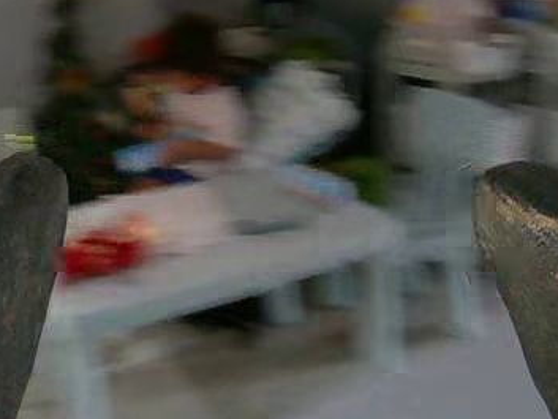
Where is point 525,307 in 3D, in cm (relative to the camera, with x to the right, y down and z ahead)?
(3.2, 1.3, 9.1)

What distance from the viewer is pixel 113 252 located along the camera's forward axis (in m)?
1.033

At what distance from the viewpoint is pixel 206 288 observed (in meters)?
1.029

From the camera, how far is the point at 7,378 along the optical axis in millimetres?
79

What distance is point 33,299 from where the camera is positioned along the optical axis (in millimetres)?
85

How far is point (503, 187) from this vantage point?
0.093m

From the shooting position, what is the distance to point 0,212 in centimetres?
7.3

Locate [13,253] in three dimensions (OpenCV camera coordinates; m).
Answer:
(-0.031, 0.005, 0.073)

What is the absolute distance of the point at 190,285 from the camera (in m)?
1.024

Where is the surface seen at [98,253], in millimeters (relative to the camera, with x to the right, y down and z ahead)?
(-291, 70, 1025)

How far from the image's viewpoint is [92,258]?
1.022m

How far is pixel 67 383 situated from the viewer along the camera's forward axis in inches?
39.90
